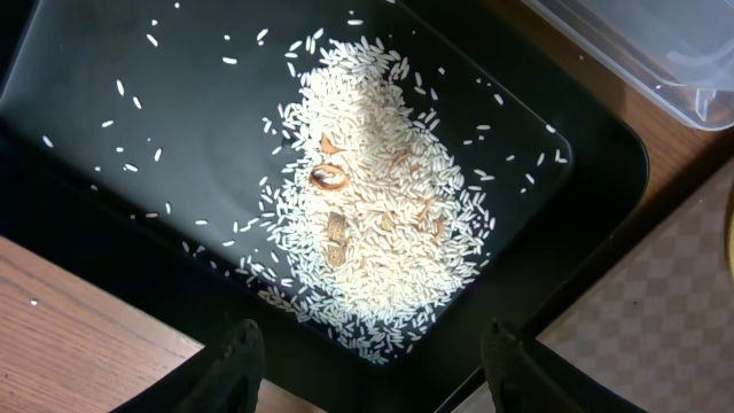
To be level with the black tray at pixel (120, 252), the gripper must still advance 8.1 centimetres.
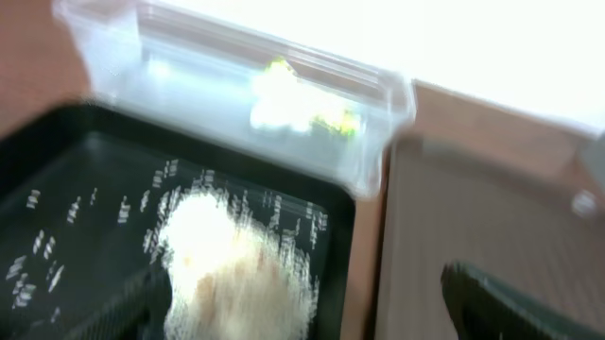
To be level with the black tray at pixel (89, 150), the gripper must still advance 18.8 centimetres.
